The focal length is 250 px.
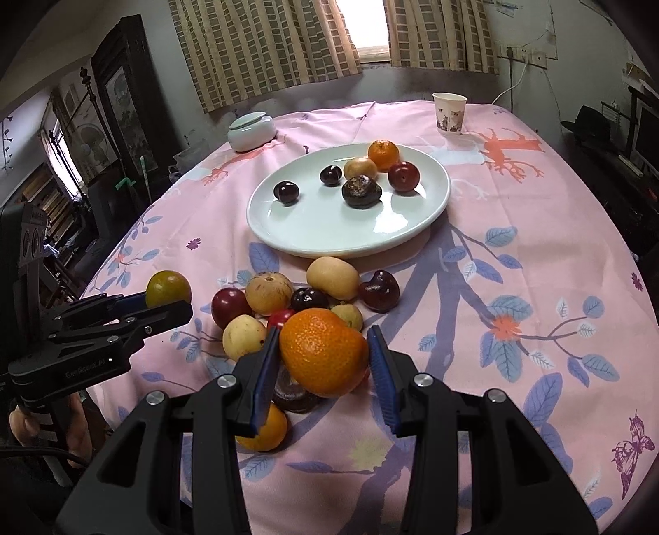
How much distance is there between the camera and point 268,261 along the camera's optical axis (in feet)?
0.931

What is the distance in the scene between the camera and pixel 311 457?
0.132 meters

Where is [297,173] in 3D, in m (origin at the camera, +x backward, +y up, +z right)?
(-0.376, 0.150, -0.044)

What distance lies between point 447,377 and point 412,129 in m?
0.505

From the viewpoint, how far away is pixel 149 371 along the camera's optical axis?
19.7 cm

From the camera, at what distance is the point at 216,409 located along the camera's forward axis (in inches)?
2.37

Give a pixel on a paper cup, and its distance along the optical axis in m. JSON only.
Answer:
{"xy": [449, 114], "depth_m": 0.387}

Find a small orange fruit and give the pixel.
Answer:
(263, 428)

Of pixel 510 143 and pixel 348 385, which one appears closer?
pixel 348 385

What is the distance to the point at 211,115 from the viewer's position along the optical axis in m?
1.260

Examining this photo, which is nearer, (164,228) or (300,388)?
(300,388)

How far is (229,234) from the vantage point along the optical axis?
1.111ft

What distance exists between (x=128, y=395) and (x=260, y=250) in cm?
23.1

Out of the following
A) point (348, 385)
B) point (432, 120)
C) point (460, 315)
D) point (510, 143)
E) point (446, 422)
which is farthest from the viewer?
point (432, 120)

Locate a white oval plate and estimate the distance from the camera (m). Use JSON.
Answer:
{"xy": [330, 231], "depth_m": 0.284}

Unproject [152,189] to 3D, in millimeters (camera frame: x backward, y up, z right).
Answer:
(-1467, 578, -1271)

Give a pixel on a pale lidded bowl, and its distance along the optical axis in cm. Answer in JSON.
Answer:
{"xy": [252, 131], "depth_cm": 57.4}

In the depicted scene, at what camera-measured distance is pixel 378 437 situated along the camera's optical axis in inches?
5.45

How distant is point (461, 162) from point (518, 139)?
0.620 feet

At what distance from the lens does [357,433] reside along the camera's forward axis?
14.3 centimetres

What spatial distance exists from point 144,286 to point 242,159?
39.2 cm
